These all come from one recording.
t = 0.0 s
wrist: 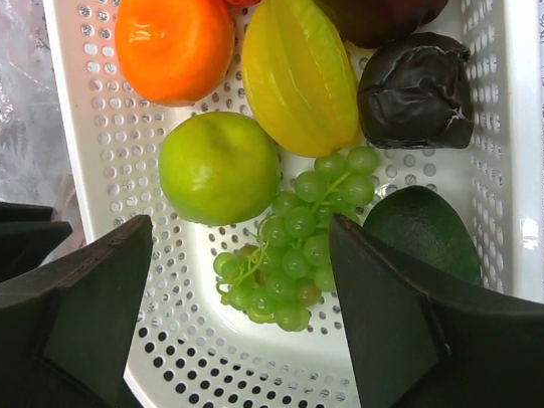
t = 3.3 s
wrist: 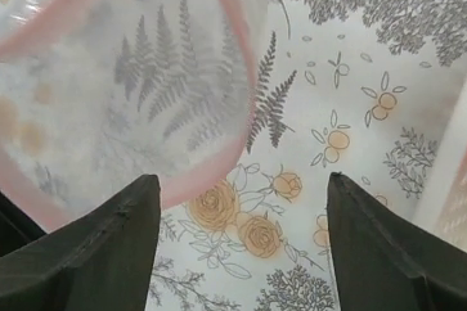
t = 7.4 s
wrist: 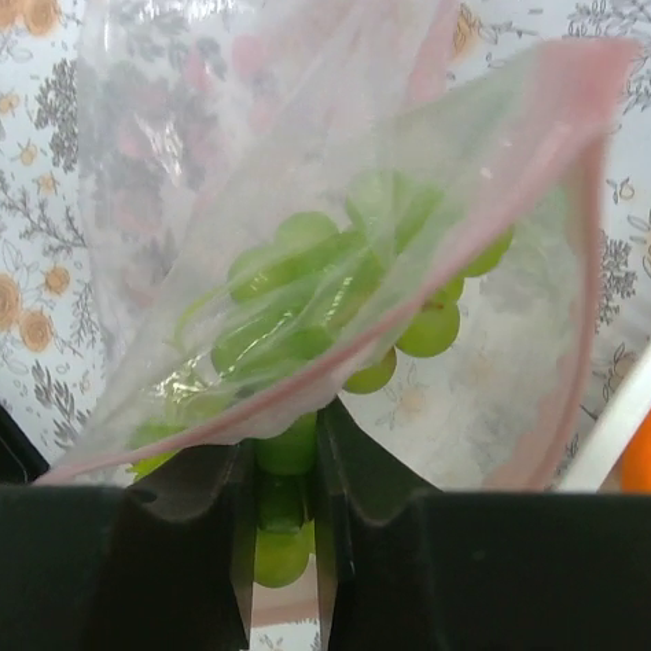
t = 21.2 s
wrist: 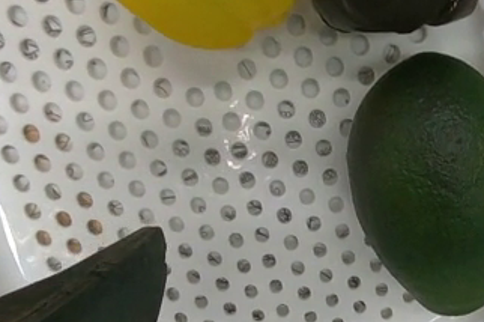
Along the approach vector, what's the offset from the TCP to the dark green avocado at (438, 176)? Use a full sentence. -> The along-axis distance from the fingertips to the dark green avocado at (438, 176) works out to 0.028 m.
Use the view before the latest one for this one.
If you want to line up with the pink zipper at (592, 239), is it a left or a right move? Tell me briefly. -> The pink zipper at (592, 239) lies to the gripper's right.
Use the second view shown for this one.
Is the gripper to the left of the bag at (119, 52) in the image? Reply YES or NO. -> NO
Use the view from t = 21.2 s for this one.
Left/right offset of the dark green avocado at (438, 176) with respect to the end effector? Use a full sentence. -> The lateral shift required before the jaws line up with the dark green avocado at (438, 176) is 0.032 m right.
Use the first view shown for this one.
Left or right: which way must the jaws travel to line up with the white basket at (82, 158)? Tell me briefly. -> The white basket at (82, 158) lies to the gripper's left.
